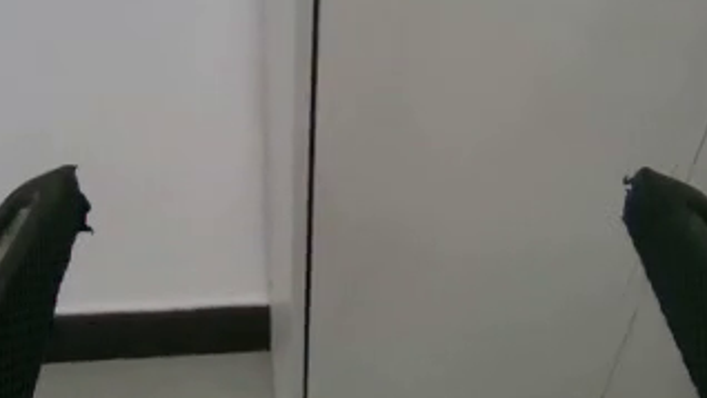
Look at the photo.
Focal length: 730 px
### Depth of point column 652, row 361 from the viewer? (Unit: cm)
It's roughly 53.6 cm from the lens.

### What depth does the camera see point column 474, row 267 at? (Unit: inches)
Roughly 17.6 in from the viewpoint.

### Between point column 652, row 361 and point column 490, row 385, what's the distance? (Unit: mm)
About 122 mm.

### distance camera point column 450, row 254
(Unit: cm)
Point column 450, row 254 sits about 43.6 cm away.

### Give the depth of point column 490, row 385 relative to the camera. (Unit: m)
Point column 490, row 385 sits about 0.517 m away.

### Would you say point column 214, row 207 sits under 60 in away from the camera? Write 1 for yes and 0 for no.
1

